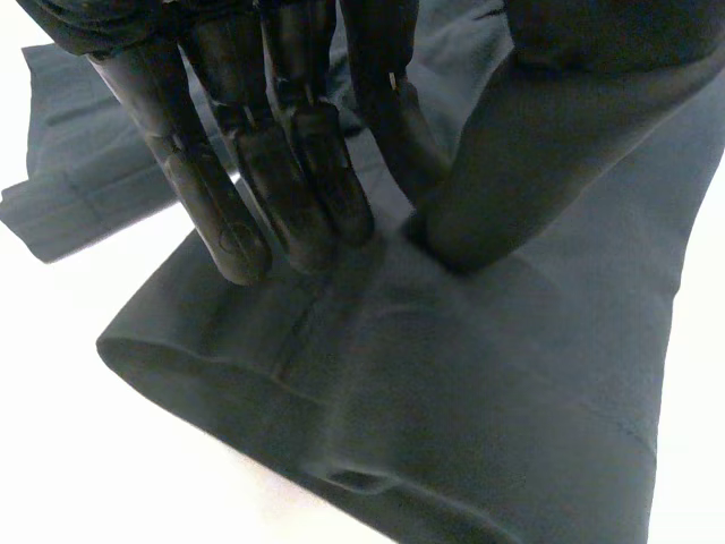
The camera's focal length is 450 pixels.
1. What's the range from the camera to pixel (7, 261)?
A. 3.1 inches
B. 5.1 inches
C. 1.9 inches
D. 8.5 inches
D.
